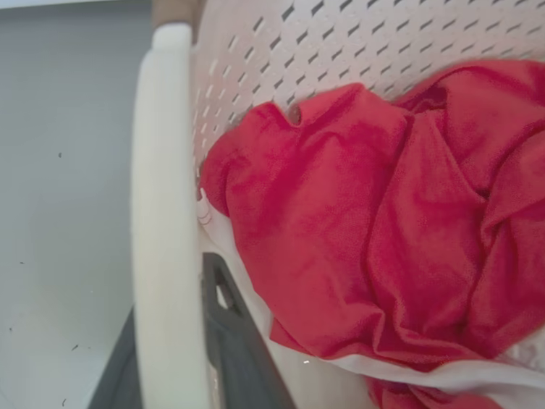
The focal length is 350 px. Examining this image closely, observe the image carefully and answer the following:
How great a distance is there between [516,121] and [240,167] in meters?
0.134

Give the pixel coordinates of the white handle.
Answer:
(164, 215)

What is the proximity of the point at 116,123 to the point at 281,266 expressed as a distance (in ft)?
0.423

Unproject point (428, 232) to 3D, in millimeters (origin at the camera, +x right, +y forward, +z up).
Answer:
(76, 196, -15)

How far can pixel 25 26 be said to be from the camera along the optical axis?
19.8 centimetres

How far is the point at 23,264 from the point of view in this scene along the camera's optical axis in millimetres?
175

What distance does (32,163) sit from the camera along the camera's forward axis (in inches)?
7.32

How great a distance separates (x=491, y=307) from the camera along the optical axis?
0.594 feet

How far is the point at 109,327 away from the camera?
18.6cm

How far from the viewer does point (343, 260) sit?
20.3 centimetres

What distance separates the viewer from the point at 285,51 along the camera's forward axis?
0.569 feet

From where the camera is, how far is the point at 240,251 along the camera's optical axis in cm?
19.7

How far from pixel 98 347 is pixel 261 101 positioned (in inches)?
6.38

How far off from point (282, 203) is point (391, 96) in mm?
92

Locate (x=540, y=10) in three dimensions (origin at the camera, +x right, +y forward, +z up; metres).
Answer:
(0.127, 0.202, 0.093)
